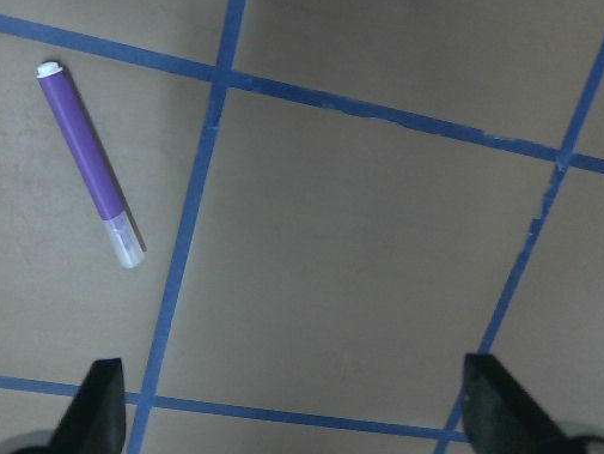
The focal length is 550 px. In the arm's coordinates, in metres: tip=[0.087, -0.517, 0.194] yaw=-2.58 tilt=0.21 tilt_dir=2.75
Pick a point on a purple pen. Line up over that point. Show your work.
Purple pen: at (56, 85)
Where the gripper would land: (229, 172)
Offset right in the image ≈ -0.097 m
Offset up in the image ≈ 0.061 m
Image right, in the arm's axes = (cos(yaw), sin(yaw)) = (cos(-2.58), sin(-2.58)) = (-0.846, -0.533)
Image up, in the arm's axes = (-sin(yaw), cos(yaw)) = (0.533, -0.846)
Move = offset right * image right + offset up * image up = -0.097 * (-0.846, -0.533) + 0.061 * (0.533, -0.846) = (0.115, 0.000) m
New position = tip + move = (0.087, -0.517) + (0.115, 0.000) = (0.202, -0.517) m
Distance to move = sqrt(0.115^2 + 0.000^2) = 0.115 m
Lined up to begin with (within 0.02 m)? 0.115 >= 0.02, so no
